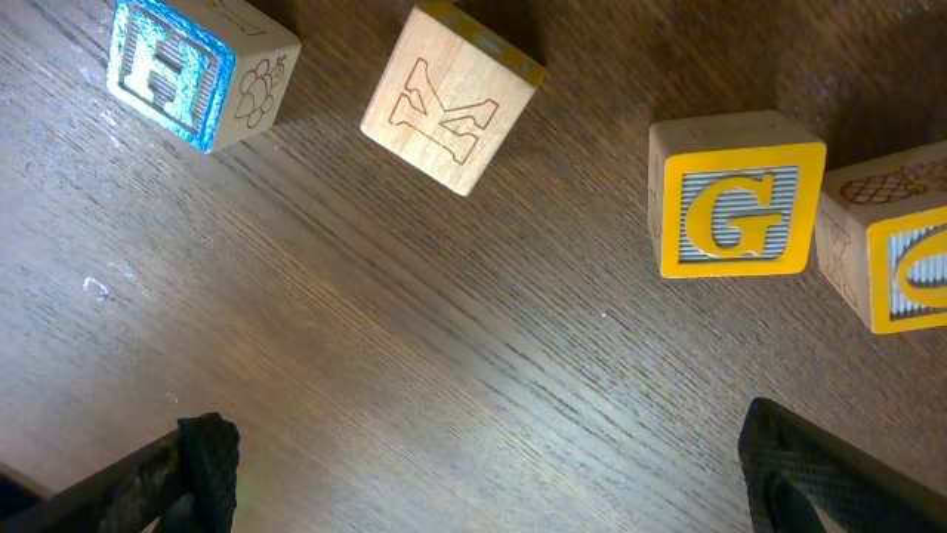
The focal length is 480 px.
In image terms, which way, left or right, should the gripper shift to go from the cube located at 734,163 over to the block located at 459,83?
Left

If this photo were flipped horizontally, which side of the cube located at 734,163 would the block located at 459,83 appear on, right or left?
Right

